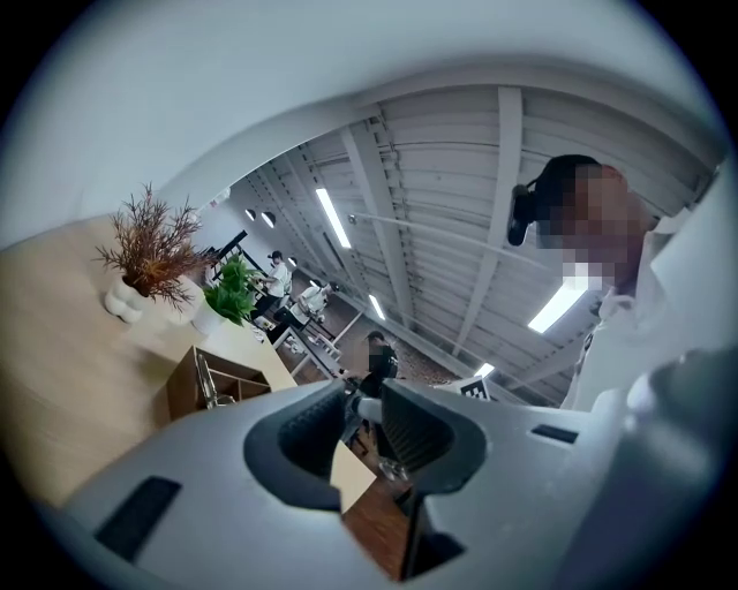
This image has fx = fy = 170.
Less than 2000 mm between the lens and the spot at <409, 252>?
No
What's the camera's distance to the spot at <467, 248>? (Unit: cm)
218.4
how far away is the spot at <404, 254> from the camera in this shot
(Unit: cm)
325.2
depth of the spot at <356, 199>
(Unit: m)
2.917
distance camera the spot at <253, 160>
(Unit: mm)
914
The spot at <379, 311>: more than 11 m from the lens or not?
No
